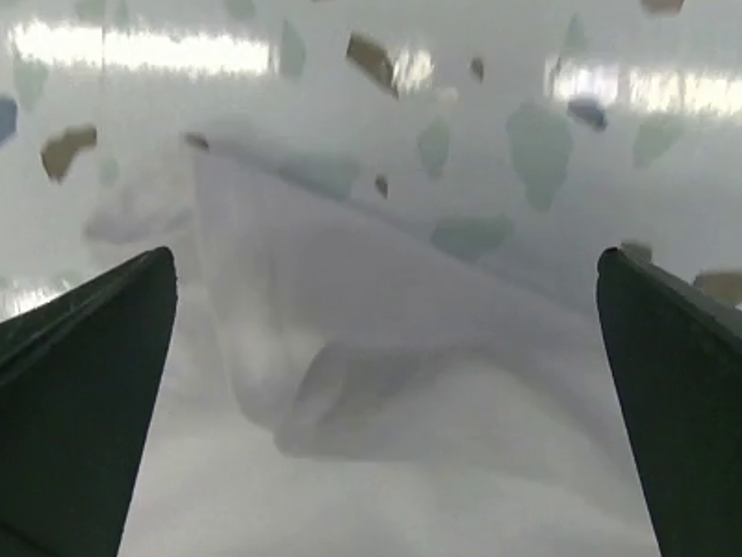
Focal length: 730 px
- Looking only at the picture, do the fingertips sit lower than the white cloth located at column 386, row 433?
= no
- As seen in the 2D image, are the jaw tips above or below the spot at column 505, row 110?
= below
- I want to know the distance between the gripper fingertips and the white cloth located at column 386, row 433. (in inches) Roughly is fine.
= 3
